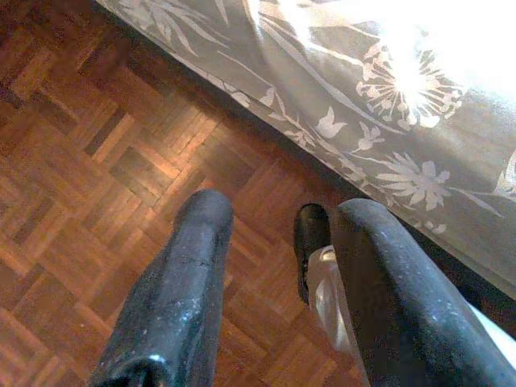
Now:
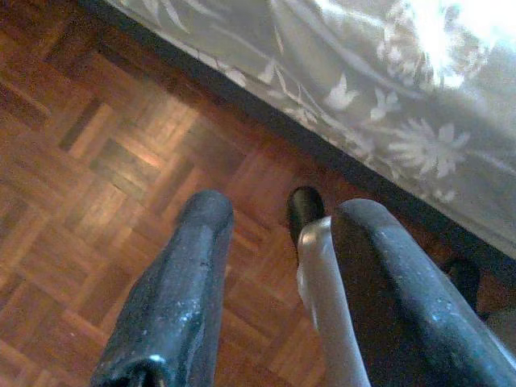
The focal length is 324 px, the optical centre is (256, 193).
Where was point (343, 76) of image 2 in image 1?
[330, 107]
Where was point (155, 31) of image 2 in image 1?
[170, 53]
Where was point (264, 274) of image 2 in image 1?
[265, 287]
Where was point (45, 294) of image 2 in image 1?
[61, 286]
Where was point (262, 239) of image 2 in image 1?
[265, 253]
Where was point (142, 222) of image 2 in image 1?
[153, 226]
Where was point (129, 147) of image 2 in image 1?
[146, 155]
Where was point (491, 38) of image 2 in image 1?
[466, 83]
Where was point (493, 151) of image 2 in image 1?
[473, 190]
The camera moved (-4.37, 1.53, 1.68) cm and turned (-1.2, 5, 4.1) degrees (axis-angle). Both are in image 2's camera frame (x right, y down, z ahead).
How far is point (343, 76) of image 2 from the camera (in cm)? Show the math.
Match in image 1: (330, 107)
Lens distortion: small
Without the rotation = (330, 107) rotated by (1.2, -5, -4.1) degrees = (295, 97)
Parallax in x = 295 − 343 = -48 px
Pixels from centre = 295 − 256 = 39 px
Depth = (focal length × move right − pixels from centre × move ahead) ÷ parallax = (324 × (-4.37) − 39 × 1.68) ÷ (-48) = (-1415.88 − 65.52) ÷ (-48) = -1481.4 ÷ (-48) = 30.9 cm
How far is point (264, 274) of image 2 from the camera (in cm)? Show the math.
Match in image 1: (265, 287)
Lens distortion: small
Without the rotation = (265, 287) rotated by (1.2, -5, -4.1) degrees = (243, 280)
Parallax in x = 243 − 264 = -21 px
Pixels from centre = 243 − 256 = -13 px
Depth = (focal length × move right − pixels from centre × move ahead) ÷ parallax = (324 × (-4.37) − (-13) × 1.68) ÷ (-21) = (-1415.88 − (-21.84)) ÷ (-21) = -1394.04 ÷ (-21) = 66.4 cm
